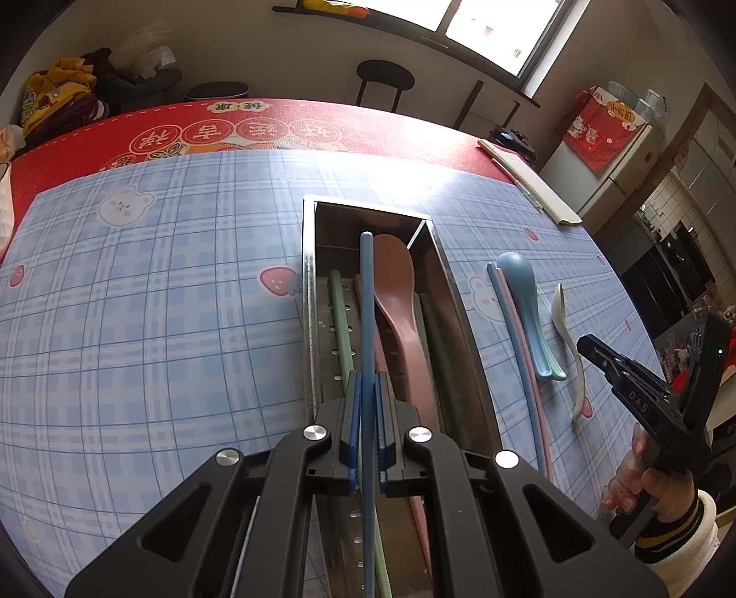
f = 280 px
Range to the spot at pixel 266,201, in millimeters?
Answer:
222 mm
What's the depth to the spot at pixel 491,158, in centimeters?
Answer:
50.0 cm
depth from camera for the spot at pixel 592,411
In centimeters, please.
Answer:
21.0 cm
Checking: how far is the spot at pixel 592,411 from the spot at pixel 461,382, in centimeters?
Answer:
20.1 cm
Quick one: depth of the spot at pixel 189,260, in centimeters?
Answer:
16.9 cm
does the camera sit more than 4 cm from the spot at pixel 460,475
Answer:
Yep
